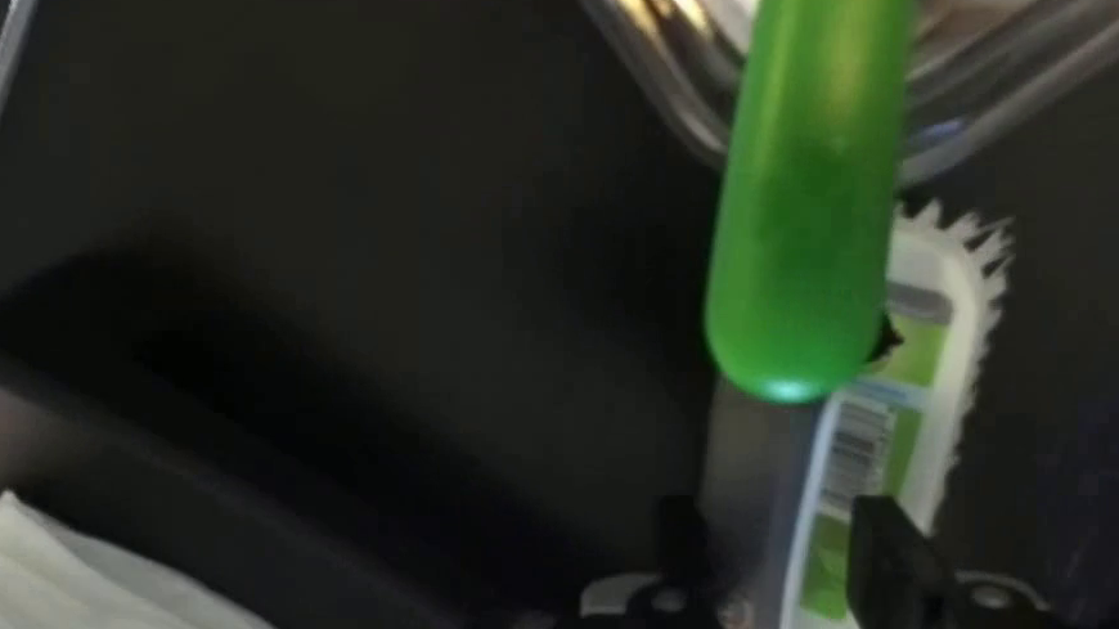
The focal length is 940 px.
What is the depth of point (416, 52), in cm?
18.4
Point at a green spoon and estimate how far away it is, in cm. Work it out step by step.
Position in the image: (801, 239)
Endpoints: (725, 178), (895, 196)
Apparent size = sqrt((895 - 725)^2 + (196 - 178)^2) = 171 px
True size ≈ 2.0 cm
Distance = focal length * true size / apparent size = 940 * 2.0 / 171 = 11.0 cm
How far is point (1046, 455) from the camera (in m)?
0.214
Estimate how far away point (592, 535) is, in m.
0.229
